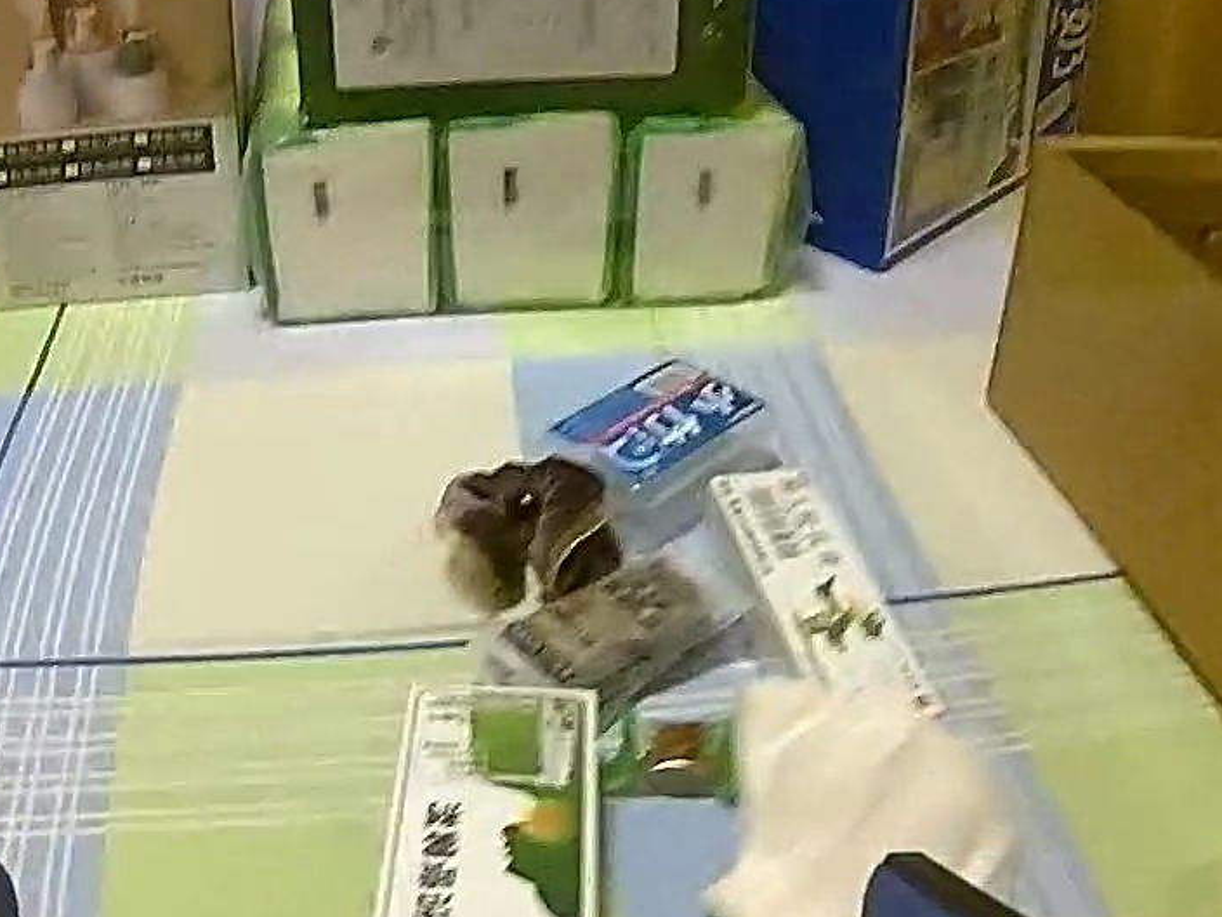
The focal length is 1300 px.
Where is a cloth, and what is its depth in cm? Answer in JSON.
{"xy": [847, 782], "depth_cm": 33.3}
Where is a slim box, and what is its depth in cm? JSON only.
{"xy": [87, 14], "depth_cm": 53.7}
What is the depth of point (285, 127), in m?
0.558
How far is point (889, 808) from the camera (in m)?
0.328
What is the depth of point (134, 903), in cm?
36.0
